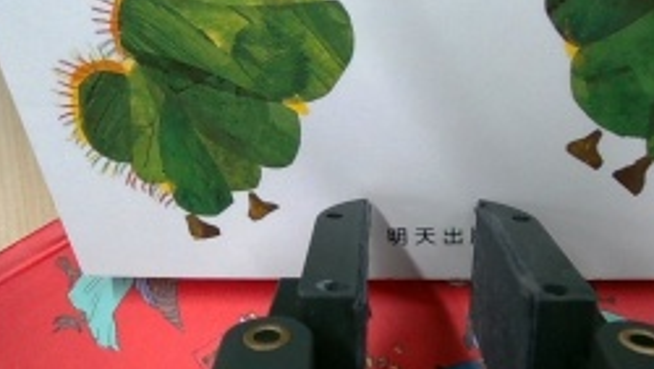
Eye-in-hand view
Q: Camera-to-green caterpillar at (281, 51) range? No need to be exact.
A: 9 cm.
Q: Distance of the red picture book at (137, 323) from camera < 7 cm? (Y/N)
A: N.
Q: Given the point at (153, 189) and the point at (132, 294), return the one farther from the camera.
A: The point at (132, 294).
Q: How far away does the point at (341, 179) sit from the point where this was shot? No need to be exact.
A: 10 cm.
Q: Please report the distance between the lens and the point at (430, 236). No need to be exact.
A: 10 cm.
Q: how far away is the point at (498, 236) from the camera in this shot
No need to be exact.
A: 8 cm.
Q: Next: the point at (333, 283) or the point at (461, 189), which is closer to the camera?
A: The point at (333, 283).
